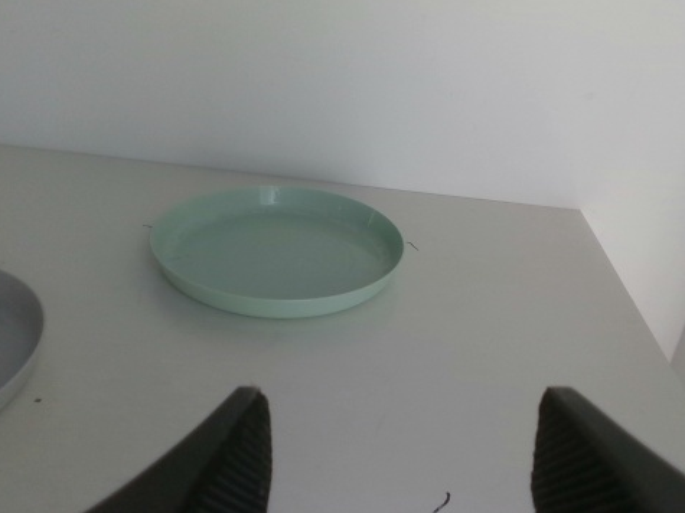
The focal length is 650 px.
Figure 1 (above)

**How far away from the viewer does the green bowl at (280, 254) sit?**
About 0.497 meters

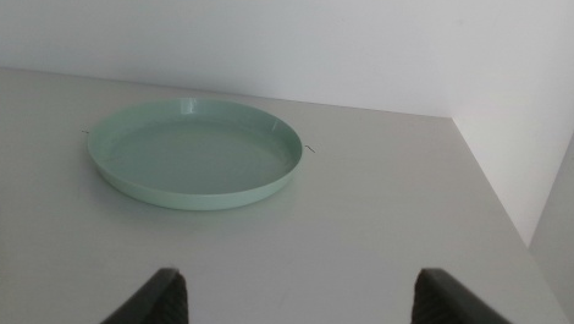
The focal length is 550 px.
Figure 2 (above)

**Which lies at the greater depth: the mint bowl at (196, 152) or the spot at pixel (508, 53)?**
The spot at pixel (508, 53)

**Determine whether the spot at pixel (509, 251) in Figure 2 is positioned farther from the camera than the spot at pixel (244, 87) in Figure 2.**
No

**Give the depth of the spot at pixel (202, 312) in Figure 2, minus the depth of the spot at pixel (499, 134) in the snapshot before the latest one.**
-0.281 meters

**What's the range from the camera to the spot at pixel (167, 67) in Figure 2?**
About 0.632 meters

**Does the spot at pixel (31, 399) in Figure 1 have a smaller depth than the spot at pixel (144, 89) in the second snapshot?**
Yes

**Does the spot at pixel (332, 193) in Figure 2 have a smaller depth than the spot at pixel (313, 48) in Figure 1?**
Yes

